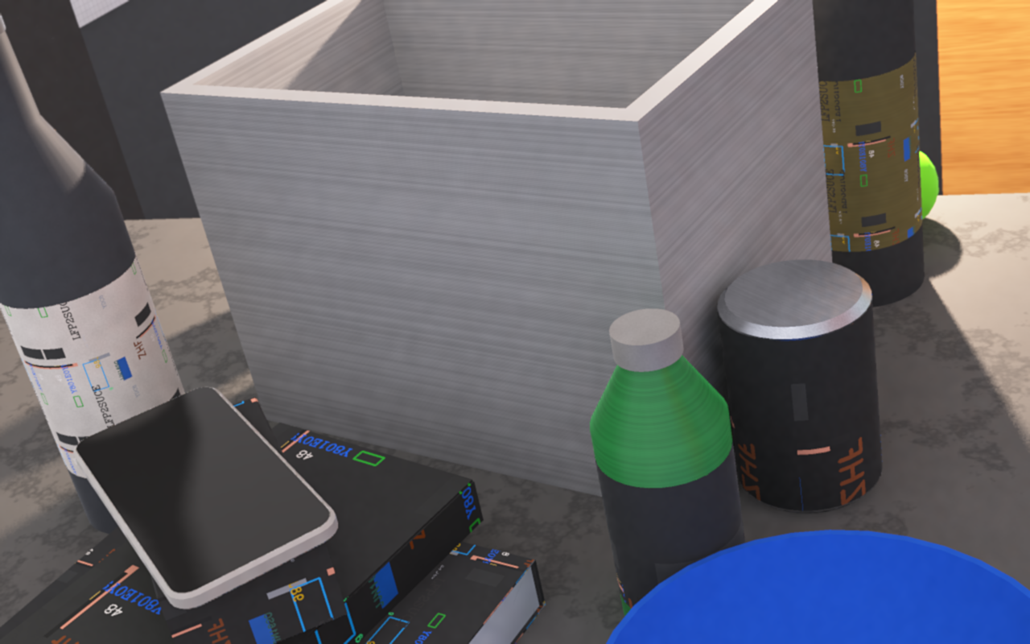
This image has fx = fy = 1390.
Question: Grasp planning: width of the bottle near [662, 457]? Tell me briefly.
Answer: Just about 5.9 centimeters.

Question: How far is the bottle near [662, 457] from me, looking through this camera? Answer in a sentence.
Answer: That's 58.2 centimeters.

Question: how long is the bottle near [662, 457] actually, not in the image
Tell me briefly.
Answer: close to 11.5 centimeters

Question: How far off is the can from whoever took this picture? Answer in a sentence.
Answer: Its depth is about 65.7 centimeters.

